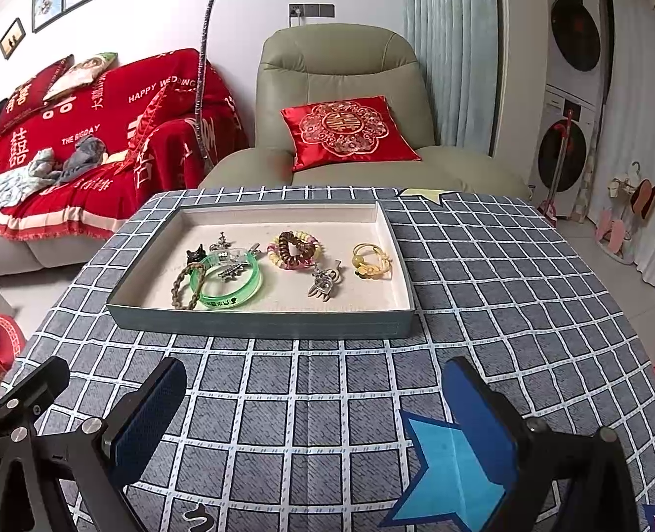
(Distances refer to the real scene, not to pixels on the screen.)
| Distance (pixel (234, 385), pixel (138, 101)) | 1.639 m |
| pixel (234, 385) observed depth | 0.218 m |
| pixel (138, 101) range from camera | 1.189 m |
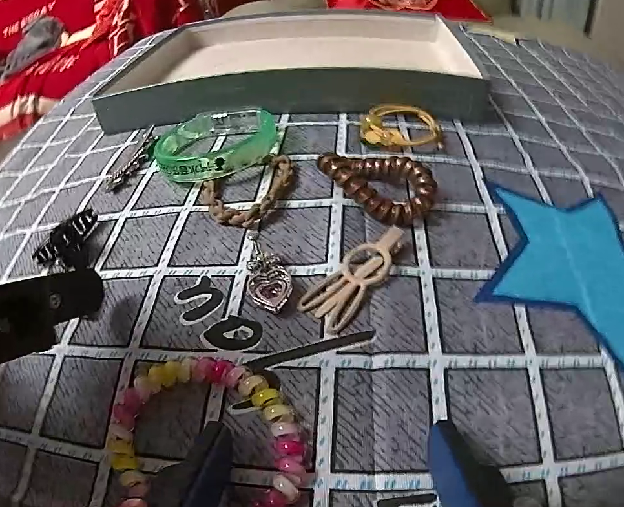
| Distance (pixel (340, 222), pixel (461, 498)) | 0.134 m |
| pixel (20, 392) observed depth | 0.135 m |
| pixel (358, 474) range from camera | 0.109 m |
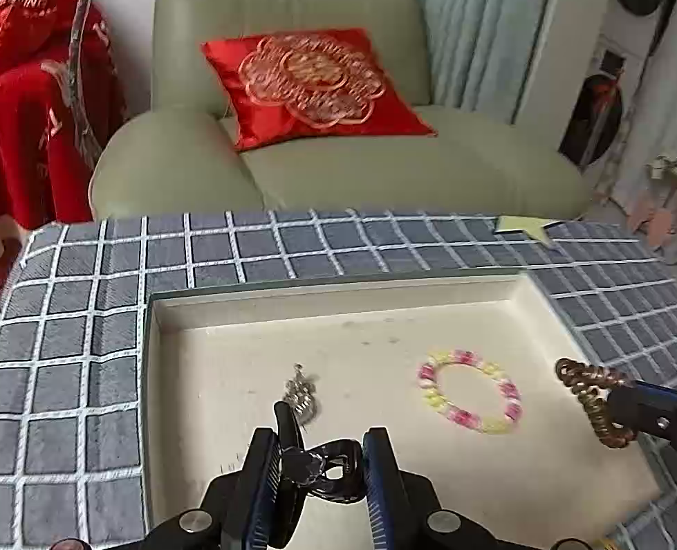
| Distance (pixel (508, 467), pixel (333, 215)) | 0.276 m |
| pixel (561, 517) observed depth | 0.201 m |
| pixel (333, 215) range from camera | 0.412 m |
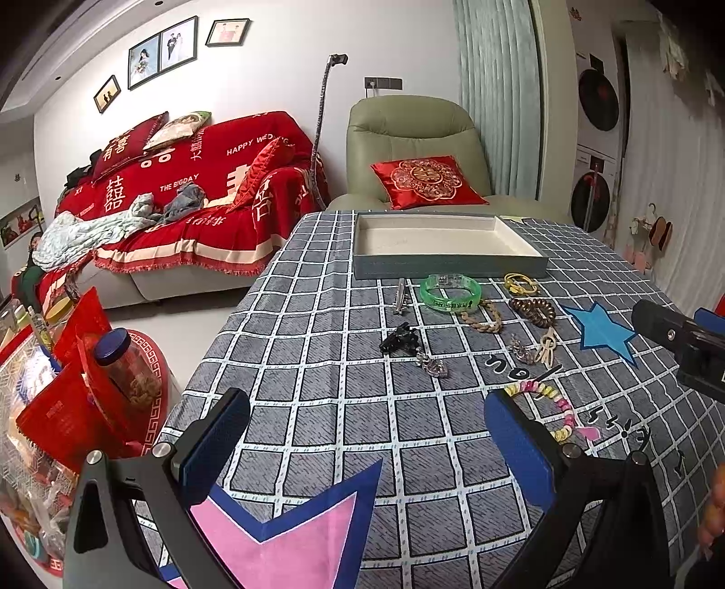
| Distance (pixel (522, 422), pixel (419, 326)) | 0.210 m |
| pixel (397, 186) observed depth | 1.090 m |
| pixel (522, 422) range from camera | 0.077 m |
